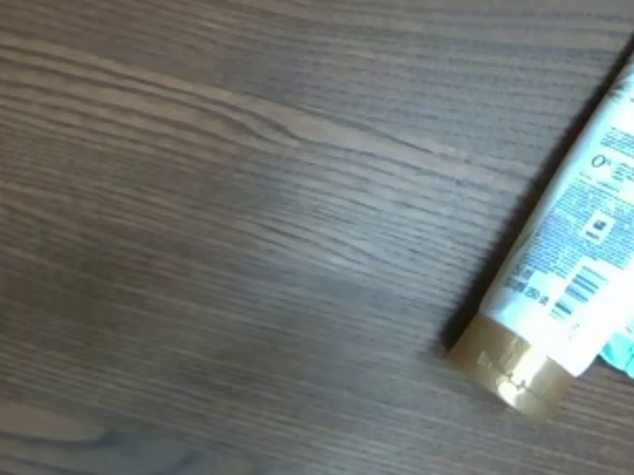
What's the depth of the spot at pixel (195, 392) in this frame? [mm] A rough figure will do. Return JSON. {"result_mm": 309}
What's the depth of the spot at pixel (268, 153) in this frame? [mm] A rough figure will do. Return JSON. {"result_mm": 311}
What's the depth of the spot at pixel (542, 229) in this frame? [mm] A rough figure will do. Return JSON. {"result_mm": 295}
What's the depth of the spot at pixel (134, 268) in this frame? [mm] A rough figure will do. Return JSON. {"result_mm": 307}
